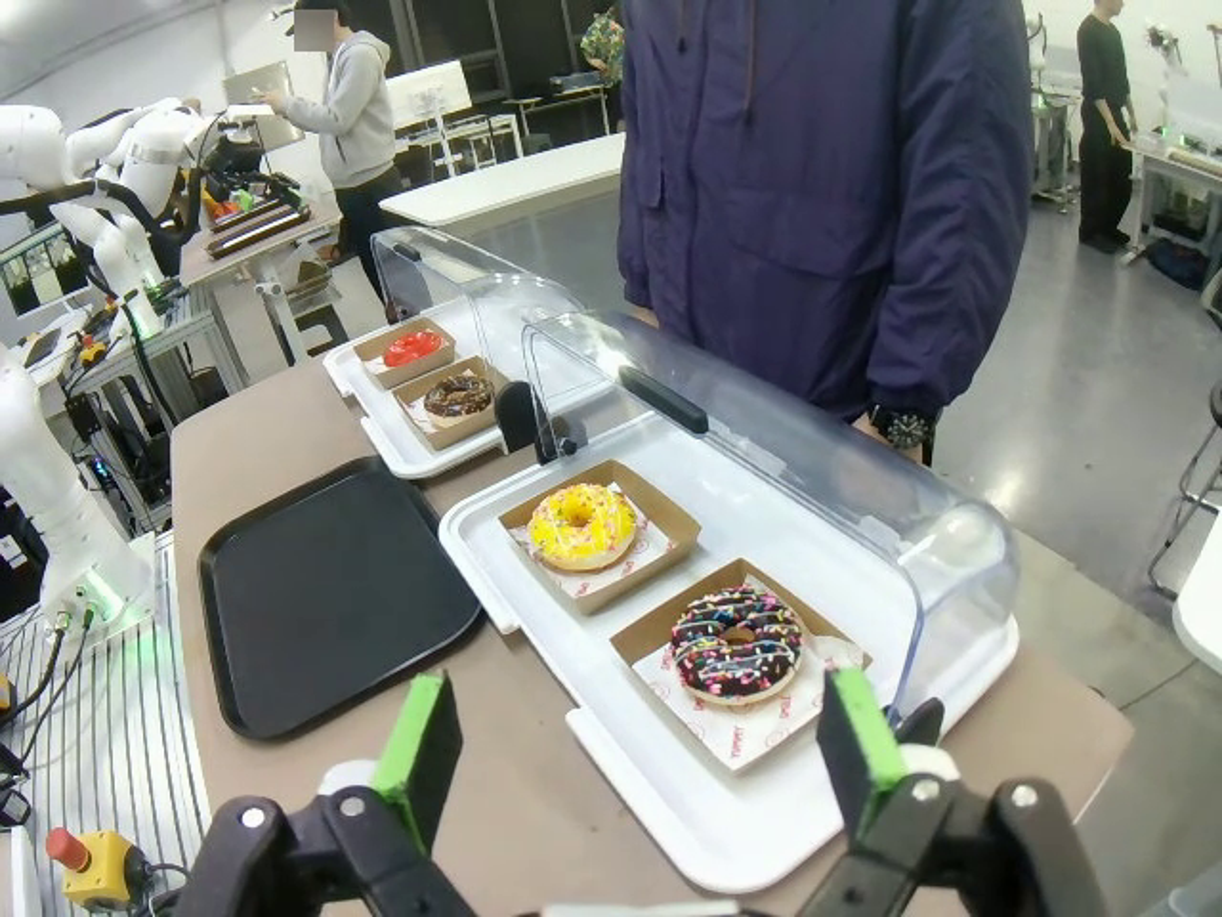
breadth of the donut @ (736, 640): 8.9 centimeters
